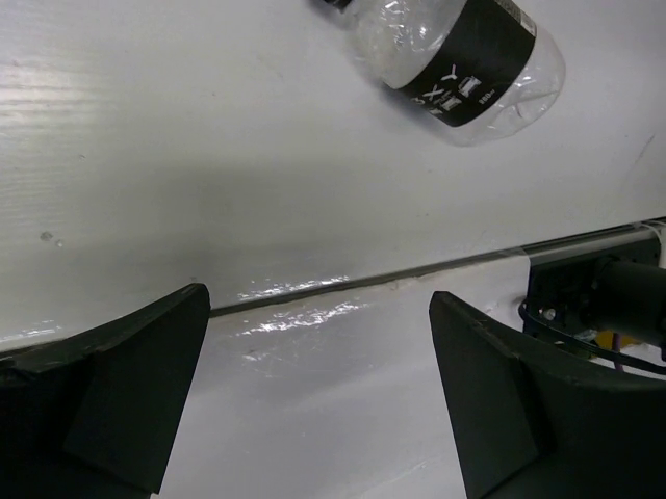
Query: is the camera less than 3 inches away from the black-labelled bottle at pixel (458, 53)
Result: no
Query: What's the depth of the spot at pixel (10, 337) in this frame?
Result: 6.5 inches
Query: Estimate the camera's range to the spot at pixel (239, 126).
Result: 7.6 inches
Query: Is the spot at pixel (341, 398) nearer than 16 inches to the camera or not?
Result: yes
Query: Camera-to-spot at pixel (333, 264) range?
Result: 9.2 inches
Query: Depth reading at the spot at pixel (408, 300)?
Result: 10.4 inches
Query: How far into the scene is the spot at pixel (378, 226), counting from the camera?
Result: 9.6 inches
